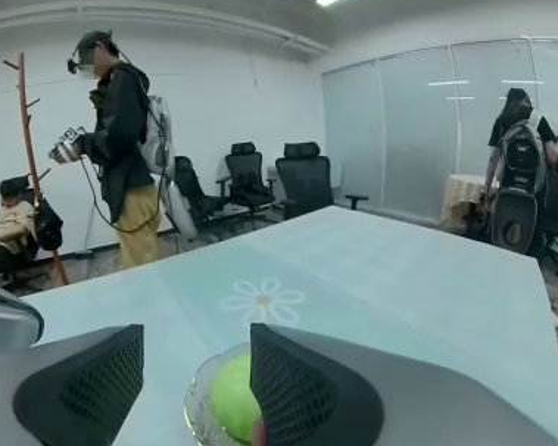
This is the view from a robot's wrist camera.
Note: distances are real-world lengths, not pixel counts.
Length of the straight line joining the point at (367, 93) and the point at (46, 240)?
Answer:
Roughly 4.05 m.
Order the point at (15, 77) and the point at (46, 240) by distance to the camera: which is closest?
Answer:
The point at (46, 240).
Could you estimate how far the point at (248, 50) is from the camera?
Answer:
Roughly 2.70 m.
